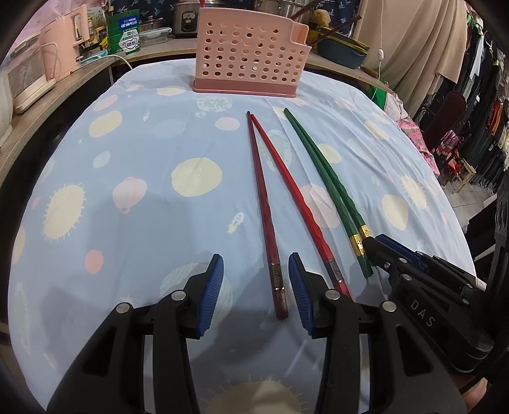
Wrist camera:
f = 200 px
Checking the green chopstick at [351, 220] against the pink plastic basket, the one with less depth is the green chopstick.
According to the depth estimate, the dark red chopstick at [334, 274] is 0.133 metres from the camera.
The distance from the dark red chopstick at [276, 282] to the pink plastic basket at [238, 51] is 0.298 metres.
